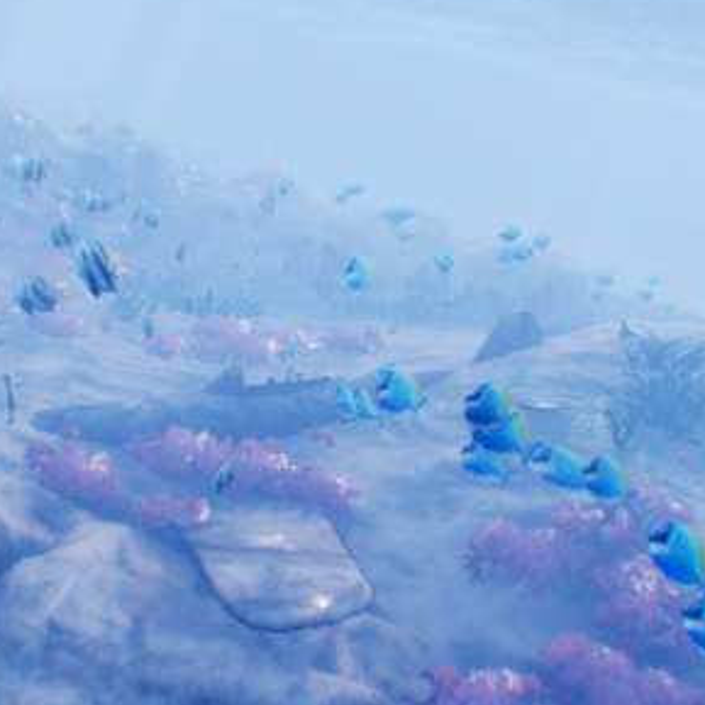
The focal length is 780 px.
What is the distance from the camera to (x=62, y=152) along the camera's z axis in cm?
2363

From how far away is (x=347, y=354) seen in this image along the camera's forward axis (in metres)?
18.5

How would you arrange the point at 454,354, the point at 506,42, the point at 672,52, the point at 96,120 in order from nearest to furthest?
1. the point at 454,354
2. the point at 96,120
3. the point at 672,52
4. the point at 506,42

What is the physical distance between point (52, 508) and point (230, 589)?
11.4ft

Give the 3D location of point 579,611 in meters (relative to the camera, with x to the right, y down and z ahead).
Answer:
(3.02, 3.53, 10.61)

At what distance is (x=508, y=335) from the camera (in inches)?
661

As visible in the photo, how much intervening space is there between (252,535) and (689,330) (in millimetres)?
11268

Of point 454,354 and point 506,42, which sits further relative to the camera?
point 506,42

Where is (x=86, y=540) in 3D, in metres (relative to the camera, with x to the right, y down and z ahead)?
(-3.43, 2.43, 9.65)

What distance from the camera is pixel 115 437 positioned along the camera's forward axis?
12.9m

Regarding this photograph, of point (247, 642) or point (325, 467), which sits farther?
point (325, 467)

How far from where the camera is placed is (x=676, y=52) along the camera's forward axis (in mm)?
43968

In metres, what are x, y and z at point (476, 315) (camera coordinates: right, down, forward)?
(3.63, -1.01, 23.85)

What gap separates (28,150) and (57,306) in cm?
819

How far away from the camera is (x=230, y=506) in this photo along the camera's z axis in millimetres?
11609

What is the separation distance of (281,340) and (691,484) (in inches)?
374

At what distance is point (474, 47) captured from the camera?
200 feet

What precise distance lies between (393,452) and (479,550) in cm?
291

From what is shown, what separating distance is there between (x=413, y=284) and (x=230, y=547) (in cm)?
1628

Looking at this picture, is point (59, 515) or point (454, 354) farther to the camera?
point (454, 354)

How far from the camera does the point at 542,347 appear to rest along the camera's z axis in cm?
1725

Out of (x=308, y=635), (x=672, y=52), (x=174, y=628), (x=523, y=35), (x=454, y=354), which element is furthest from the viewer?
(x=523, y=35)

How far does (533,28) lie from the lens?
151 ft
